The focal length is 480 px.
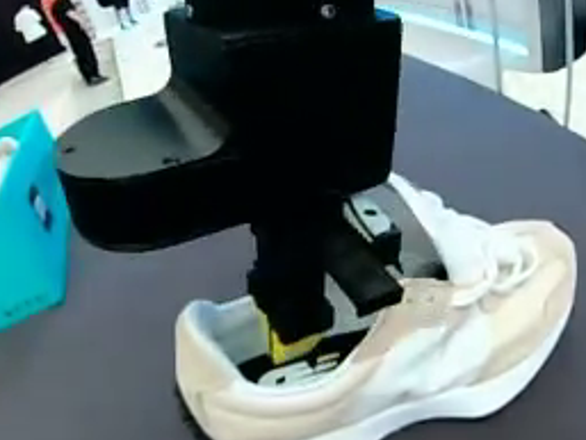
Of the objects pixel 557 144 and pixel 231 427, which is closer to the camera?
pixel 231 427

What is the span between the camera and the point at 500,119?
23.39 inches

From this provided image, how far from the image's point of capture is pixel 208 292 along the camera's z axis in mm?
428

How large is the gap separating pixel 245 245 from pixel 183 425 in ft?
0.672

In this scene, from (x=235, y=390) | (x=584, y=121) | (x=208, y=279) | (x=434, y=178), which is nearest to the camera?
(x=235, y=390)

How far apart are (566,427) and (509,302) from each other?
9.2 centimetres

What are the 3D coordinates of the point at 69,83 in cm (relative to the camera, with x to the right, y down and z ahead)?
(-275.0, -187.4, 555.5)

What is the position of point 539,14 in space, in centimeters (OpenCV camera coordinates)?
(102.1, -90.4, 170.2)

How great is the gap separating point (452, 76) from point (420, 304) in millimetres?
622

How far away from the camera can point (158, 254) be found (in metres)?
0.498

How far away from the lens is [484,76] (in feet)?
9.296

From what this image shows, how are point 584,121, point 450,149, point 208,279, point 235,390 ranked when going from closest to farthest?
point 235,390 < point 208,279 < point 450,149 < point 584,121

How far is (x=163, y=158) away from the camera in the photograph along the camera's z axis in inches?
5.39

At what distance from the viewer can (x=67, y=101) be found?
16.022ft

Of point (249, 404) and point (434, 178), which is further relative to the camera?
point (434, 178)

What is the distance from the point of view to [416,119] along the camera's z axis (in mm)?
630

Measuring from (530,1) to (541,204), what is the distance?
5.778 ft

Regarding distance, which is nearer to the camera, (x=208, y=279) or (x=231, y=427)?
(x=231, y=427)

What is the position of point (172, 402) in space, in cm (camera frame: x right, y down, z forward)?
(-9.0, 13.4, 33.2)

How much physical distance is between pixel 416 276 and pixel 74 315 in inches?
13.87

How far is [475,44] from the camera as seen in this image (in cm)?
342.7

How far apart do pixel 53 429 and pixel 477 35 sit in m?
4.088

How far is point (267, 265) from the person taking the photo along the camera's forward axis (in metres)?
0.206
